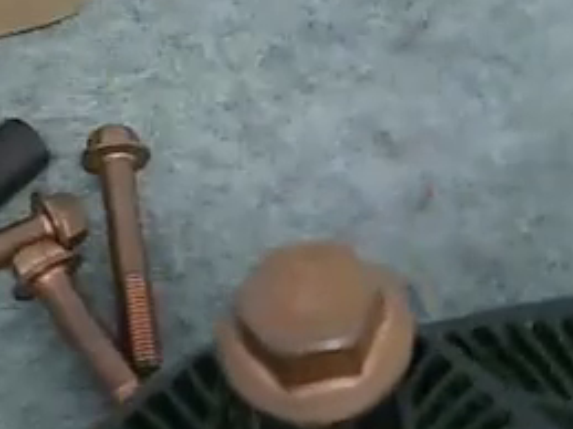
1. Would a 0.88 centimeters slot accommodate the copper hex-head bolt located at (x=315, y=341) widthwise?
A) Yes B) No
B) No
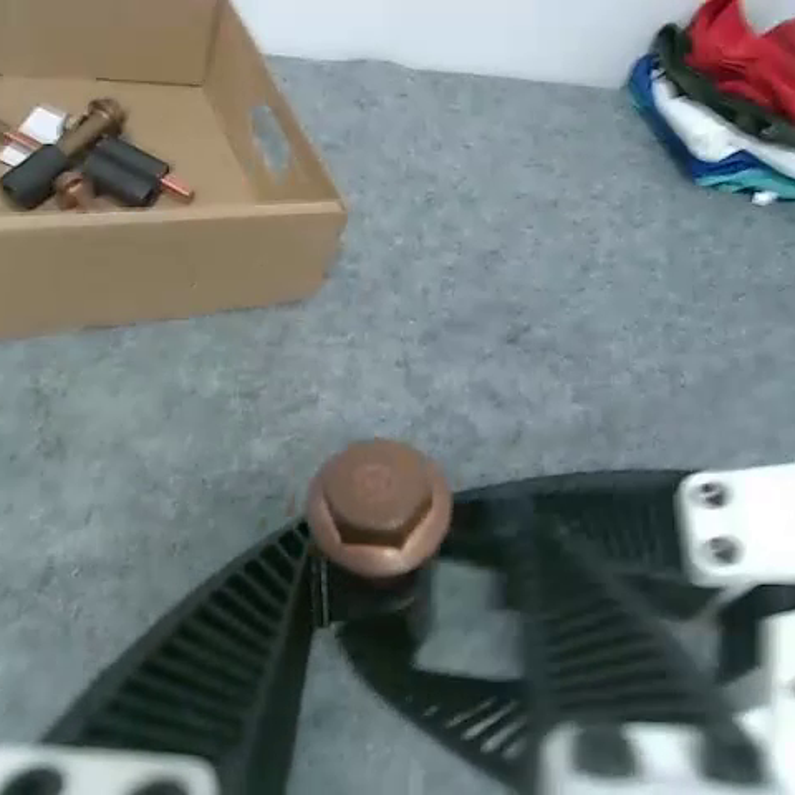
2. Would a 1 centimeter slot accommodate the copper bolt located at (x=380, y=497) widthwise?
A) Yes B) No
B) No
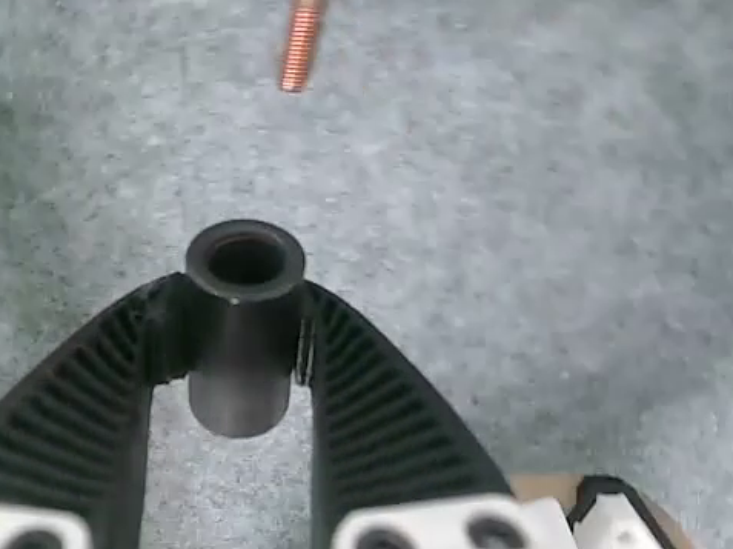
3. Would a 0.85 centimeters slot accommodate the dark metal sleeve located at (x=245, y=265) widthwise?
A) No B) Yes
A) No
